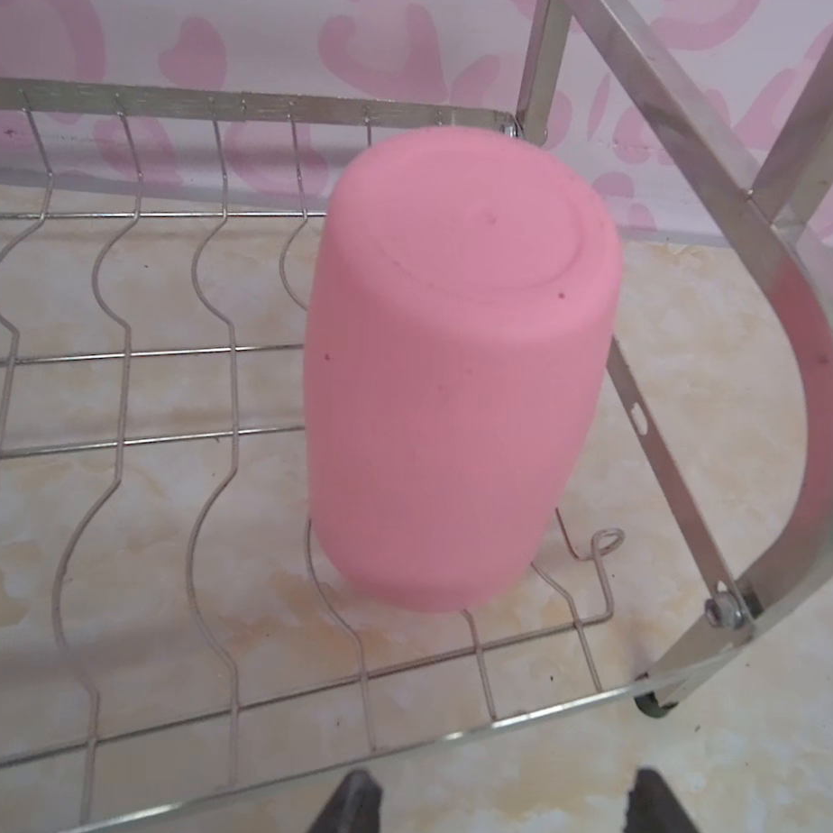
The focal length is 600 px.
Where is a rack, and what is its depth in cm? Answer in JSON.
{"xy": [764, 197], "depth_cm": 14.5}
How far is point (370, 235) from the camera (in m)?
0.11
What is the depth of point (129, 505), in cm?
23.7
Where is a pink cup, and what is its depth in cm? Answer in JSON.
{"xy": [470, 261], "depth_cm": 11.0}
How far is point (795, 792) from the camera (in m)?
0.23
